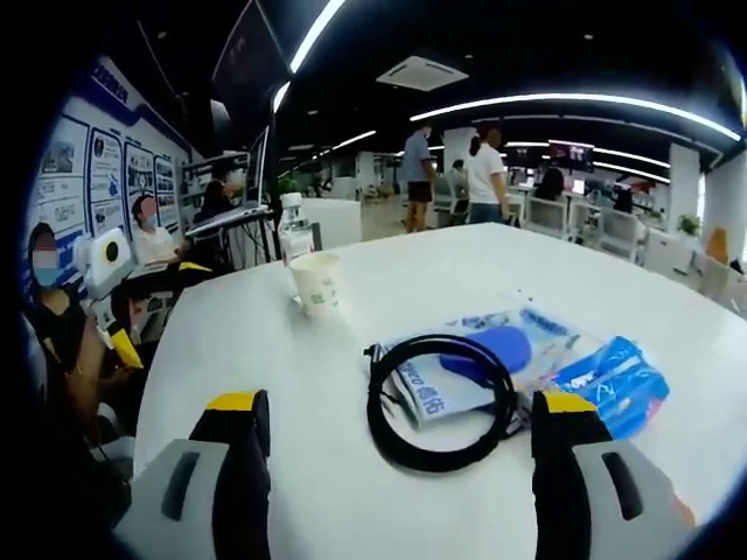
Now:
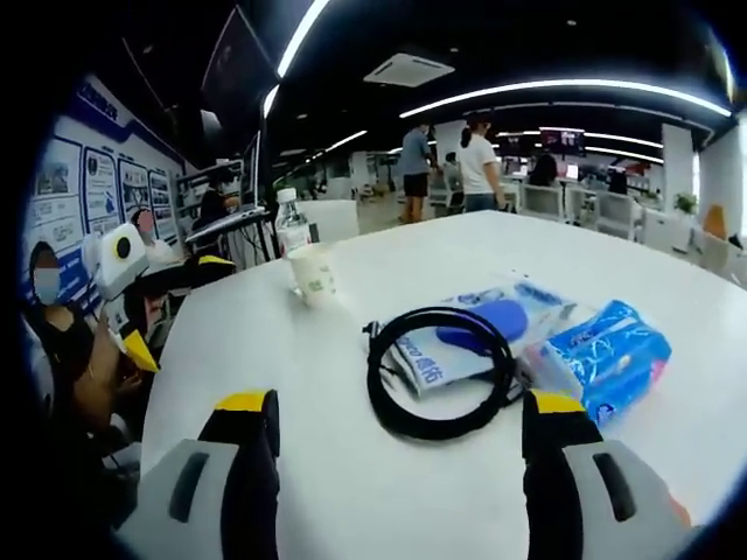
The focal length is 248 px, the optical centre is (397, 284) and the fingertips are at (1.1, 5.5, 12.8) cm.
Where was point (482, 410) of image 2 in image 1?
[482, 443]
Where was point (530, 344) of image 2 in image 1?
[533, 378]
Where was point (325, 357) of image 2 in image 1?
[324, 375]
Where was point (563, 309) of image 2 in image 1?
[567, 341]
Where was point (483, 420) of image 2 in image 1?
[482, 453]
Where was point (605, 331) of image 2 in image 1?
[608, 374]
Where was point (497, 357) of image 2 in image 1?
[499, 389]
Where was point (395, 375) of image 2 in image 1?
[396, 403]
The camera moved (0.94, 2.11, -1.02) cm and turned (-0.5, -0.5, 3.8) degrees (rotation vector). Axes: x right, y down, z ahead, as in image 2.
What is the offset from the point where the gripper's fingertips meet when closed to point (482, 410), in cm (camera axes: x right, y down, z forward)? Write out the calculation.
Same point in image 1: (482, 443)
Lens distortion: too large to triangulate
Estimated depth ≈ 16.4 cm
Right of the camera ≈ 6.5 cm
Down from the camera ≈ 9.6 cm
From the fingertips = (right, down, depth) − fingertips = (6.5, 9.6, 16.4) − (1.1, 5.5, 12.8) = (5.4, 4.1, 3.6) cm
Would closing now pinch that exact spot? no
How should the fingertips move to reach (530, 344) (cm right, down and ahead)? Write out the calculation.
Same point in image 1: (533, 378)
Lens distortion: too large to triangulate
Estimated depth ≈ 18.9 cm
Right of the camera ≈ 11.6 cm
Down from the camera ≈ 5.3 cm
From the fingertips = (right, down, depth) − fingertips = (11.6, 5.3, 18.9) − (1.1, 5.5, 12.8) = (10.5, -0.2, 6.1) cm
Would closing now pinch that exact spot? no
